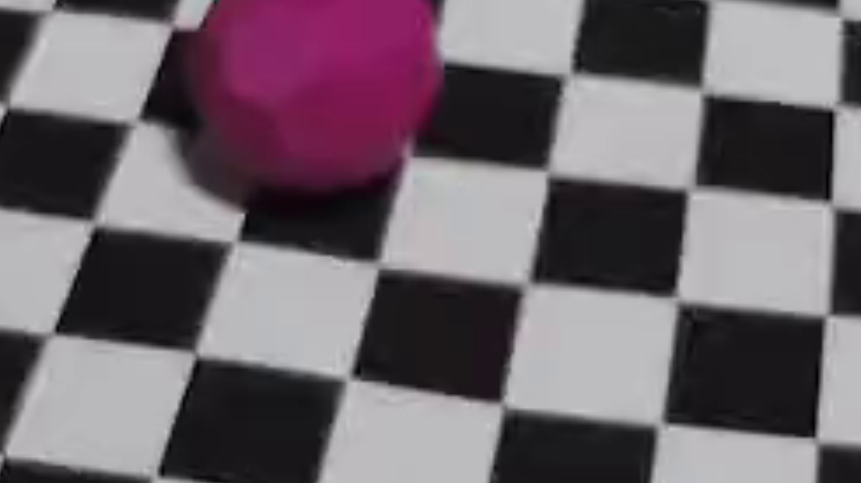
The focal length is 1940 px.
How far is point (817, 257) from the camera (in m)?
0.257
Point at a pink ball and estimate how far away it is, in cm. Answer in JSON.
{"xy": [320, 50], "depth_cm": 24.5}
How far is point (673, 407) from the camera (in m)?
0.242
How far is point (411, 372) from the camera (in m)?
0.246
